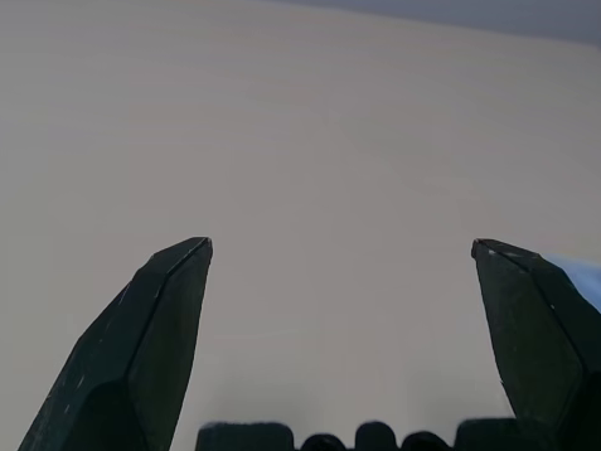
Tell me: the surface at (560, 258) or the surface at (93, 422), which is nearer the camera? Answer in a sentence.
Of the surface at (560, 258) and the surface at (93, 422), the one in front from the camera's view is the surface at (93, 422).
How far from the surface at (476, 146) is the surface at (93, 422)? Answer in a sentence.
A straight line from the surface at (93, 422) to the surface at (476, 146) would be 424 millimeters long.
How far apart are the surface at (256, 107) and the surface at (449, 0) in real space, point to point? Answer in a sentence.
The Euclidean distance from the surface at (256, 107) to the surface at (449, 0) measures 428 millimeters.
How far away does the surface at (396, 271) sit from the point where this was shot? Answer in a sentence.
The surface at (396, 271) appears at a camera distance of 277 millimeters.
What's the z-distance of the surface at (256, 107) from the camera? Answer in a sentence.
The photo places the surface at (256, 107) at a depth of 455 millimeters.
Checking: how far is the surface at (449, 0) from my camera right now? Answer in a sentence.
The surface at (449, 0) appears at a camera distance of 718 millimeters.
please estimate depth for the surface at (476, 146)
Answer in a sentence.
The range from the camera to the surface at (476, 146) is 443 millimeters.
